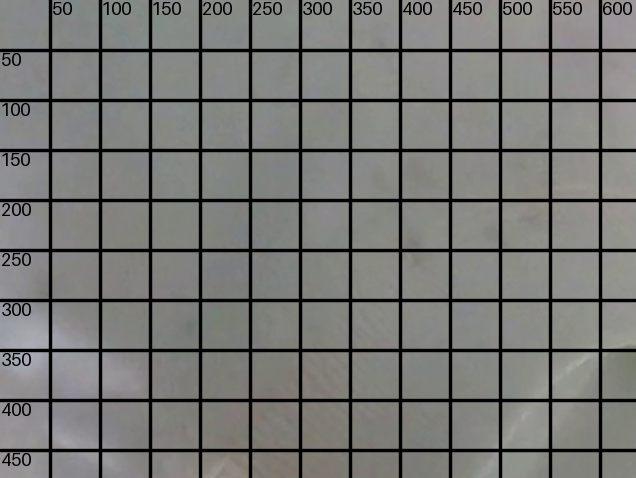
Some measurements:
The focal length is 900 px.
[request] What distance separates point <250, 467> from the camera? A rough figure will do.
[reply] About 10 cm
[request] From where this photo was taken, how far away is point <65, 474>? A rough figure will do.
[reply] About 10 cm
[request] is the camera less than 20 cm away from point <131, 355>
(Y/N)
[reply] Y
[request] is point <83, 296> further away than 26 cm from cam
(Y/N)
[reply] N
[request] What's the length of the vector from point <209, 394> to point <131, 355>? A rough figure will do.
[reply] About 1 cm
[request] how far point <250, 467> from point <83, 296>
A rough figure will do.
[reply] About 3 cm
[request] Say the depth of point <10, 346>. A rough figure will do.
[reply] About 11 cm
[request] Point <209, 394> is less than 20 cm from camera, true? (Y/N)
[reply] Y
